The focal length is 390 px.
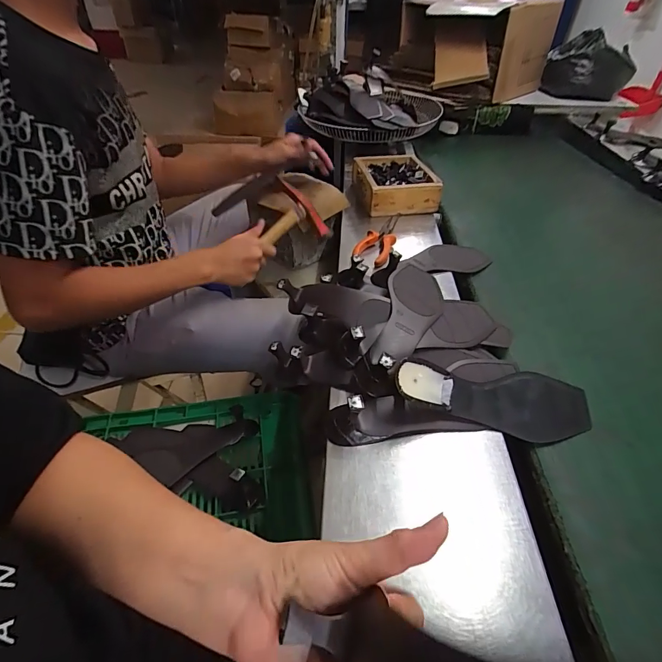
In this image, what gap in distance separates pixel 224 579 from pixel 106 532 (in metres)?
0.091

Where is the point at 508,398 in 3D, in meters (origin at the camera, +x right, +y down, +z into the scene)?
(0.212, 0.080, 0.464)

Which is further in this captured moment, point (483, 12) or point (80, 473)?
point (483, 12)

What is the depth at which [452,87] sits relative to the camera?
1301 millimetres

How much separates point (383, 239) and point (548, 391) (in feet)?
1.232

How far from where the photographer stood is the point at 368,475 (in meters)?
0.403

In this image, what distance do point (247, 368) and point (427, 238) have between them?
1.448 ft

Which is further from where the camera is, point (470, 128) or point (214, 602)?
point (470, 128)

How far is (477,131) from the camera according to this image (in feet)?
4.810

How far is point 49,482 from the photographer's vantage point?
26.7 cm

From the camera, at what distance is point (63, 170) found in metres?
0.483

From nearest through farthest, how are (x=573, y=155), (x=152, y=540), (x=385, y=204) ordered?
(x=152, y=540) < (x=385, y=204) < (x=573, y=155)

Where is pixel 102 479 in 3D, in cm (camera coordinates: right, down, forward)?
(-16.4, 10.7, 28.0)

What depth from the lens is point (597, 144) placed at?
1253 mm

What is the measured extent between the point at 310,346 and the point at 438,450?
221 mm

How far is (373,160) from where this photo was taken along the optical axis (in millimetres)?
911

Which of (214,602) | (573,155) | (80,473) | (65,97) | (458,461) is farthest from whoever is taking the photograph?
(573,155)

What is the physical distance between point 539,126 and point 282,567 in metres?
1.704

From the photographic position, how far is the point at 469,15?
1.362m

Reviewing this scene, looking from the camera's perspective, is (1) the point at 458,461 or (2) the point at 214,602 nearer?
(2) the point at 214,602

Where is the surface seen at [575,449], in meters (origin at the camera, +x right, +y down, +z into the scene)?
(0.285, 0.138, 0.454)

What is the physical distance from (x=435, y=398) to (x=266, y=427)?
1.276ft

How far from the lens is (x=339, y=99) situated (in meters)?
1.128
